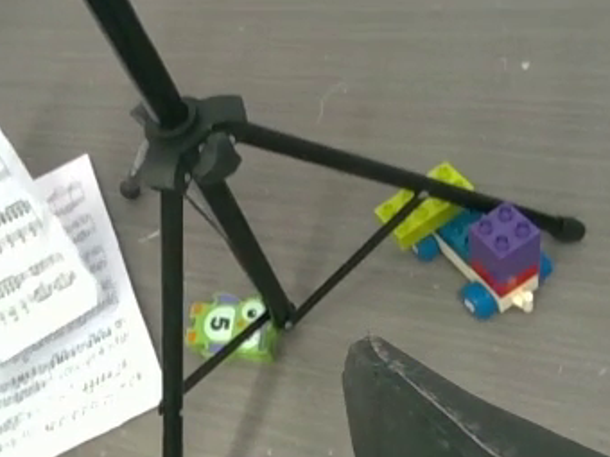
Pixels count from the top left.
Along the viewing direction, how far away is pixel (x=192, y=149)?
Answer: 40.1 centimeters
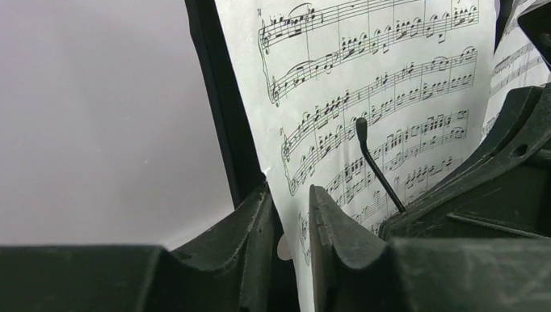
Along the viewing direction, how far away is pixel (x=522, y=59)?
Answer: 31.1 centimeters
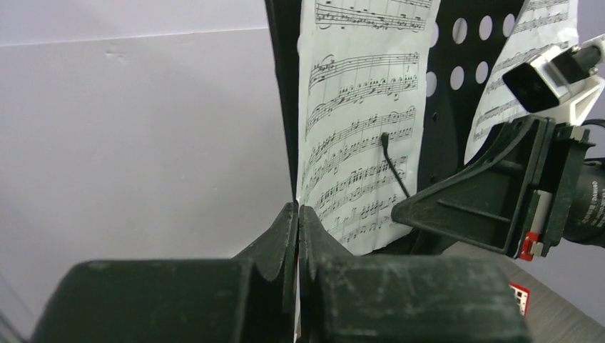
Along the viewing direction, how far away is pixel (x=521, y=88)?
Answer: 25.8 centimeters
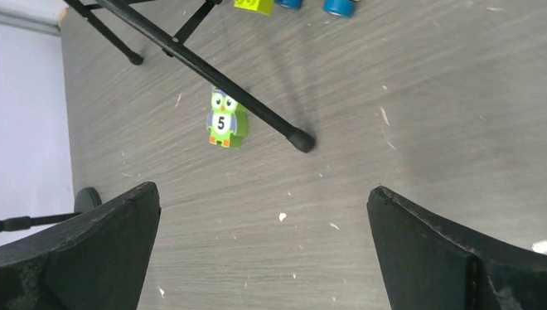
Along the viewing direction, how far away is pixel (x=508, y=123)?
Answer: 25.2 centimeters
